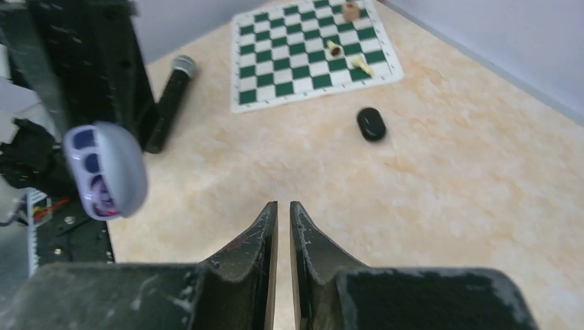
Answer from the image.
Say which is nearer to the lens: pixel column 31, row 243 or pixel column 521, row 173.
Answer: Comparing pixel column 31, row 243 with pixel column 521, row 173, the nearer to the camera is pixel column 521, row 173.
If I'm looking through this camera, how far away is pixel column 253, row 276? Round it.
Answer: The distance from the camera to pixel column 253, row 276 comes out to 7cm.
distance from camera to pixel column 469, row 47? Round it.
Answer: Seen from the camera, pixel column 469, row 47 lies at a depth of 56cm.
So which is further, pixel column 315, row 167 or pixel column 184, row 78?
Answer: As for pixel column 315, row 167 and pixel column 184, row 78, the farther away is pixel column 184, row 78.
